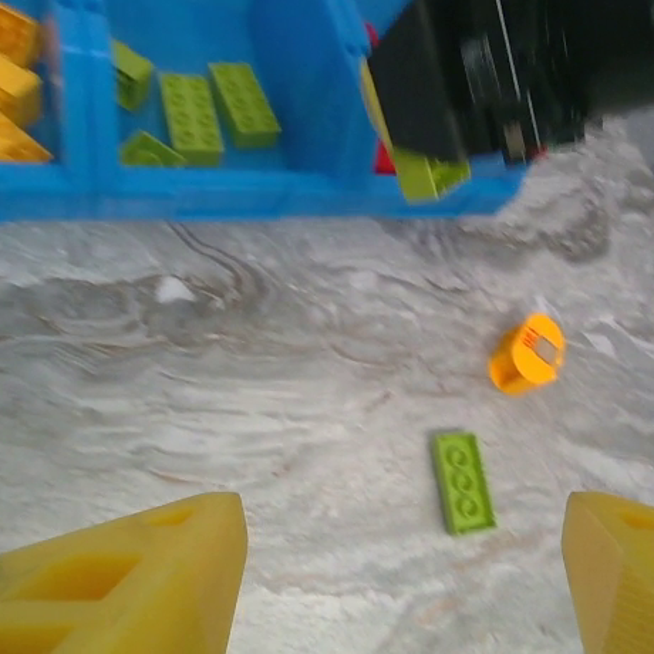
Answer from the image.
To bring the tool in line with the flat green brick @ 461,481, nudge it right.
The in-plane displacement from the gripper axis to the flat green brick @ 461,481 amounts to 39 mm to the right and 186 mm down.
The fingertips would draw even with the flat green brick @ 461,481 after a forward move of 215 mm.
